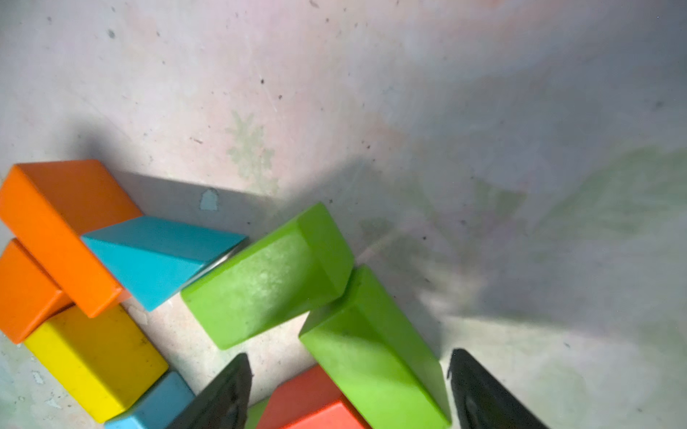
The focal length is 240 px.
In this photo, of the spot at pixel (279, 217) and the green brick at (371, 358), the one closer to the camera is the green brick at (371, 358).
